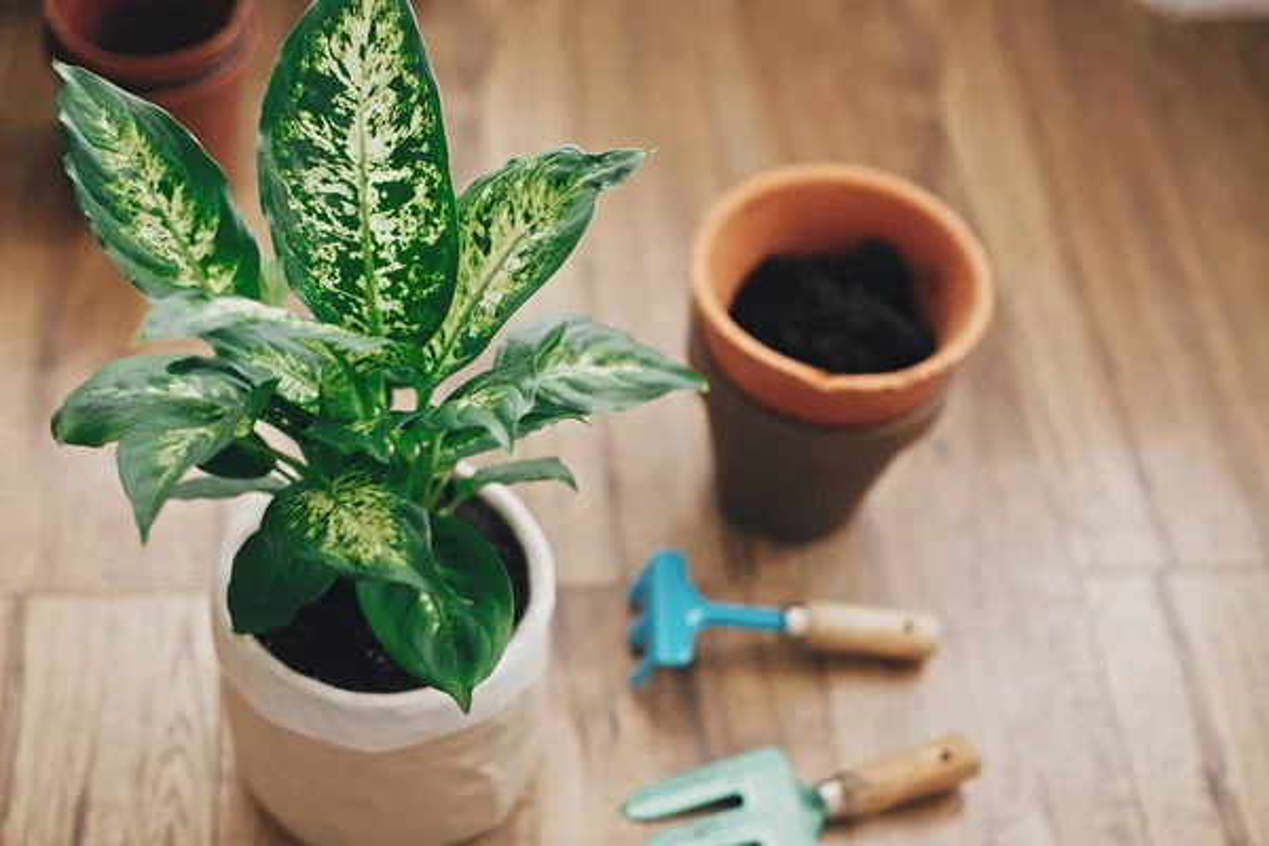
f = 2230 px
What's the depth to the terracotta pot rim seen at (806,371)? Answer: From the look of it, the terracotta pot rim seen at (806,371) is 1.095 m from the camera.
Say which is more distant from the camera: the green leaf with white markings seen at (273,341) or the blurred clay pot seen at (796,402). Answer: Between the green leaf with white markings seen at (273,341) and the blurred clay pot seen at (796,402), the one lying at greater depth is the blurred clay pot.
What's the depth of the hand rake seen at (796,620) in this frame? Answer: The hand rake seen at (796,620) lies at roughly 1.152 m from the camera.
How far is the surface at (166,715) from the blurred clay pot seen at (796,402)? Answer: The direct distance between the surface at (166,715) and the blurred clay pot seen at (796,402) works out to 0.353 m.
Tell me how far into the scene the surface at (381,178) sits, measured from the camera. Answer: The camera's distance to the surface at (381,178) comes out to 0.848 m.
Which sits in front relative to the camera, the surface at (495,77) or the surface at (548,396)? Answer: Measured from the camera, the closer of the surface at (495,77) and the surface at (548,396) is the surface at (548,396).
